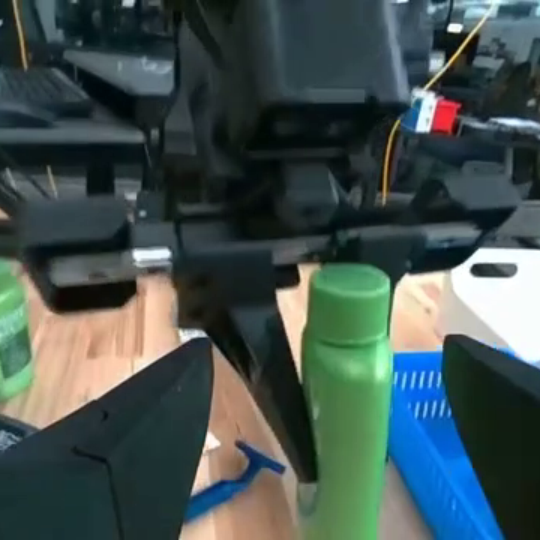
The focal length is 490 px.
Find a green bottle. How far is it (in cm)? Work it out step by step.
Position in the image: (345, 345)
Endpoints: (308, 401), (389, 403)
Apparent size = √((389 − 308)² + (403 − 401)²) = 81 px
True size ≈ 2.3 cm
Distance from the camera = focal length × true size / apparent size = 490 × 2.3 / 81 = 13.9 cm
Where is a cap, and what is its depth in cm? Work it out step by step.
Position in the image: (348, 300)
Endpoints: (308, 304), (390, 304)
Apparent size = 390 − 308 = 82 px
True size ≈ 2.3 cm
Distance from the camera = focal length × true size / apparent size = 490 × 2.3 / 82 = 13.7 cm
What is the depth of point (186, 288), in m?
0.16
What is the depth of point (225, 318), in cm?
16.3
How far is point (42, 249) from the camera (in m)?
0.14
